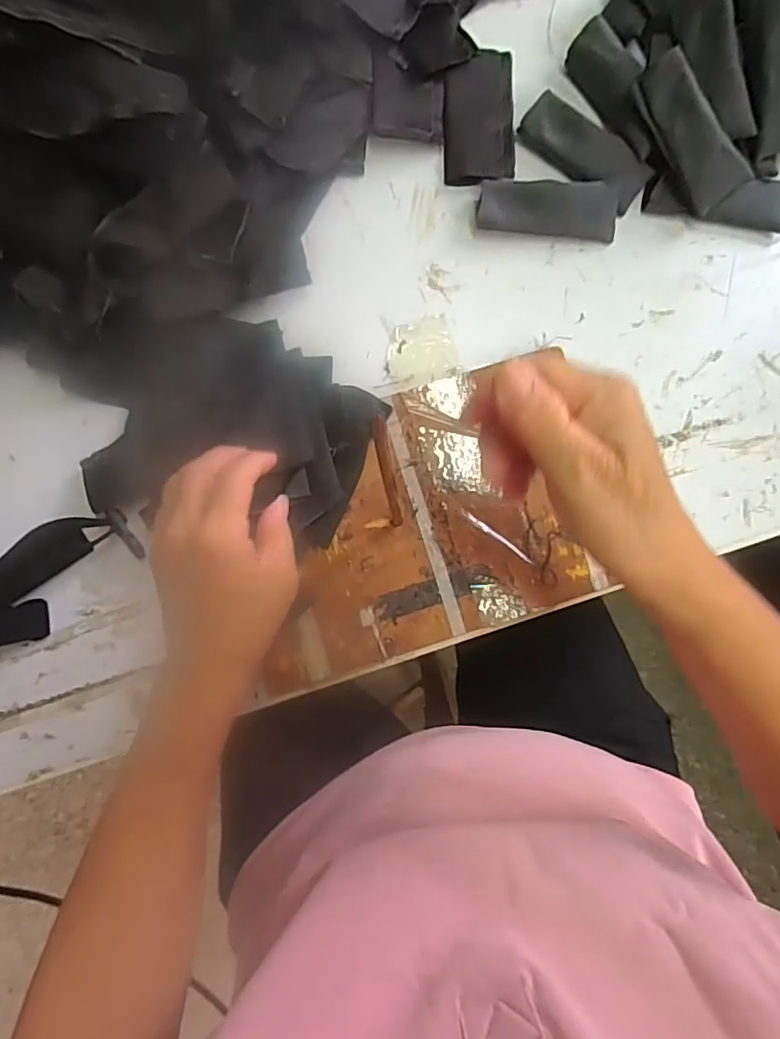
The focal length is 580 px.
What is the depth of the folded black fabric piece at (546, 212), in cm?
42.8
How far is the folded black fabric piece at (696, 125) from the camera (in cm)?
40.9
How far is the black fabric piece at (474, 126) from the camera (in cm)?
44.8
